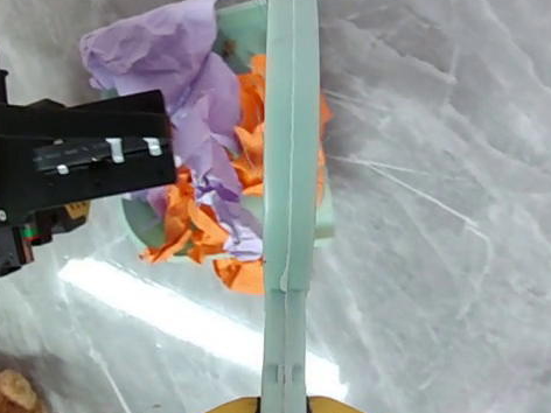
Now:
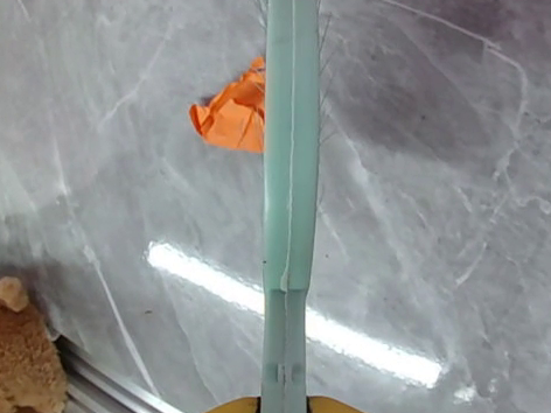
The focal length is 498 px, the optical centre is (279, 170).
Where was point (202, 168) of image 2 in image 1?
[216, 301]
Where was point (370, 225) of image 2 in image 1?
[359, 351]
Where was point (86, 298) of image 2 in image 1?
[91, 390]
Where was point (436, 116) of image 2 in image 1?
[419, 275]
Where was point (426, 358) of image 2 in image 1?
out of view
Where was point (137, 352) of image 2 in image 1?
out of view
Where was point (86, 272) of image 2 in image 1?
[92, 370]
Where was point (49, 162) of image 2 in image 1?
[47, 271]
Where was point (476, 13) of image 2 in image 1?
[464, 197]
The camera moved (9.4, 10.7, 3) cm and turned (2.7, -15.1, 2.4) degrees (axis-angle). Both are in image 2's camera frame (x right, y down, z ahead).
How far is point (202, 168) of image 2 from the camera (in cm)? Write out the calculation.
In image 1: (216, 301)
Lens distortion: small
Corrected for the turn = (216, 301) rotated by (-2.7, 15.1, -2.4) degrees = (354, 327)
Parallax in y = 327 - 168 = 159 px
Pixels from centre = 327 - 170 = 157 px
Depth = (focal length × move down - pixels from centre × move ahead) / parallax = (498 × 10.7 - 157 × 3) / 159 = (5328.6 - 471) / 159 = 4857.6 / 159 = 30.6 cm
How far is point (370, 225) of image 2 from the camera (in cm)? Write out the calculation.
In image 1: (359, 351)
Lens distortion: too large to triangulate
Depth by eye ≈ 26.2 cm
